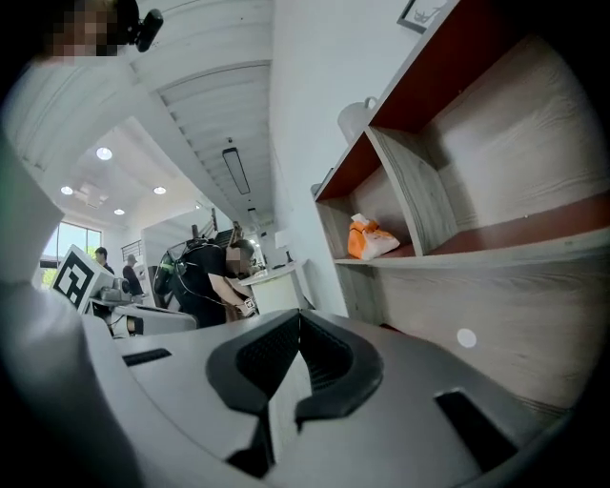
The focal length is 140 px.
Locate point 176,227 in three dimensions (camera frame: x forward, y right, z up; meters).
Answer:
(3.194, -3.483, 0.395)

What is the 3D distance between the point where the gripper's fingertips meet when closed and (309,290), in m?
1.800

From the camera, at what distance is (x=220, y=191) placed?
2795 mm

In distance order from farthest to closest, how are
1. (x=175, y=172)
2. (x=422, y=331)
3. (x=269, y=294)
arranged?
(x=175, y=172)
(x=269, y=294)
(x=422, y=331)

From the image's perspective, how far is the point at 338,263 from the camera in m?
0.455

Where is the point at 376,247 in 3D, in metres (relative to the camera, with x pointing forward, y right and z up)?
(0.264, 0.143, -0.011)

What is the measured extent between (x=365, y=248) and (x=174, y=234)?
4.514 m

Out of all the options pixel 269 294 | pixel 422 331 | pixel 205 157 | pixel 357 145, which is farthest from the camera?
pixel 205 157

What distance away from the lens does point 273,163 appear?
2042 millimetres

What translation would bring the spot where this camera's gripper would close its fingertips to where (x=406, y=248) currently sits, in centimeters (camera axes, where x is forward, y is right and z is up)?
(13.4, 20.3, 4.0)

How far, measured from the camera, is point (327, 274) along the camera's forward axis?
96.1 cm

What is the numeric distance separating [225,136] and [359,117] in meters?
2.125

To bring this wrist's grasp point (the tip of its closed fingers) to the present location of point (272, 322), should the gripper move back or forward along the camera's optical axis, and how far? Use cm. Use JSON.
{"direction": "back", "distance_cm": 2.1}

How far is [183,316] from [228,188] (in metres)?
3.257

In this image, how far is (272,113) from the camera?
1.262 metres

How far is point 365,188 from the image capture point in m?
0.403

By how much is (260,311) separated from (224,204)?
10.375 ft

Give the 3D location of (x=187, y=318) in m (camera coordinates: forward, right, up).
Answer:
(0.135, -0.142, -0.094)

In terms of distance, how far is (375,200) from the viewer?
38.1cm

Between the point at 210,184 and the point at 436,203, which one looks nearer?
the point at 436,203

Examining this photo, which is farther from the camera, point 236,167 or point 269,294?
point 236,167

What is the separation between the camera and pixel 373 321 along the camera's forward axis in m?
0.453

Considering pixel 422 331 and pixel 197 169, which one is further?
pixel 197 169

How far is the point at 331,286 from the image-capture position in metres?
0.940

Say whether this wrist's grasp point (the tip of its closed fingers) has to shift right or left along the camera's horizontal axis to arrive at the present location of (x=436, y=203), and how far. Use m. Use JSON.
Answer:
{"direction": "right", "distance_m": 0.215}

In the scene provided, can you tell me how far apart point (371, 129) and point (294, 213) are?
1.297m

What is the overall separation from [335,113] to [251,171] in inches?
99.60
